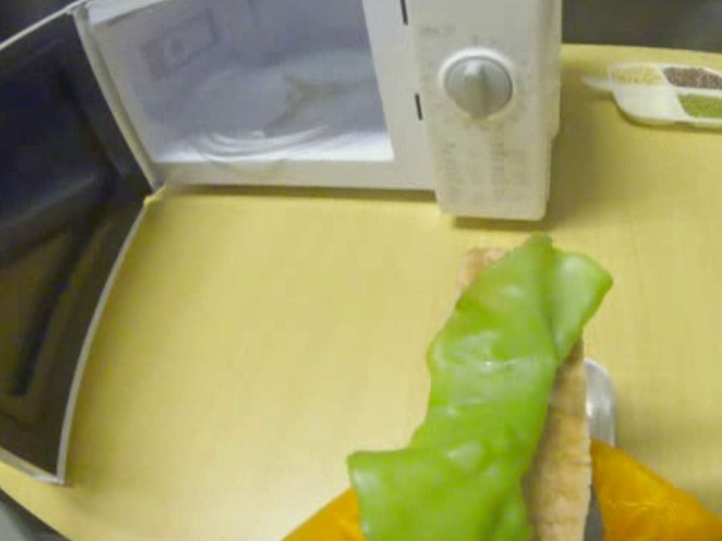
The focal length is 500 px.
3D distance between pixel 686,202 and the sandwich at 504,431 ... 360mm
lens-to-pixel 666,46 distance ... 538mm
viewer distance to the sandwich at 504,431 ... 92mm
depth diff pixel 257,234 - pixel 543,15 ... 219mm
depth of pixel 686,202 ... 336mm
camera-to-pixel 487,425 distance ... 94mm
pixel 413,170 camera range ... 390mm
